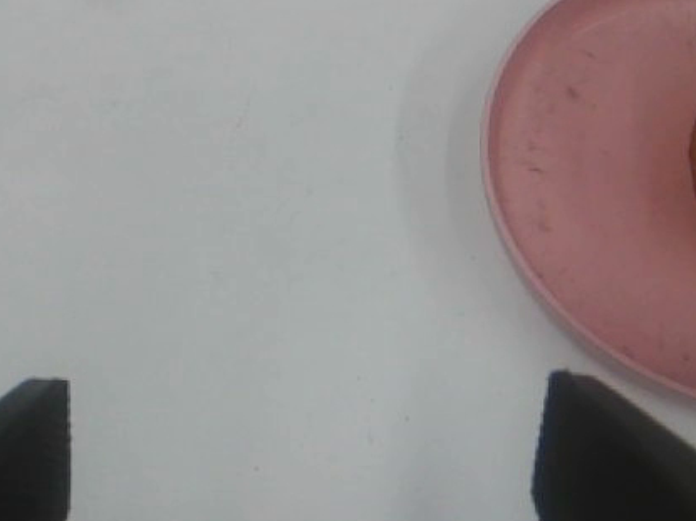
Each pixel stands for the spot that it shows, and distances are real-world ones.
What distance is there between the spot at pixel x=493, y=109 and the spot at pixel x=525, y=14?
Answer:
72 millimeters
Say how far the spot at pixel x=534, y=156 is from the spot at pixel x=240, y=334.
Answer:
148 millimeters
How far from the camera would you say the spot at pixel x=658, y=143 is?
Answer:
372 millimeters
